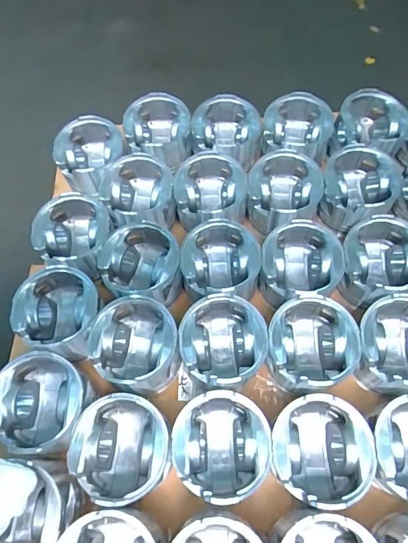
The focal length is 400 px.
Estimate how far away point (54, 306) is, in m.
0.497
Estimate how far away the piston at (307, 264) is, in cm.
56.0
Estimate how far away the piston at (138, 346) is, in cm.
52.1
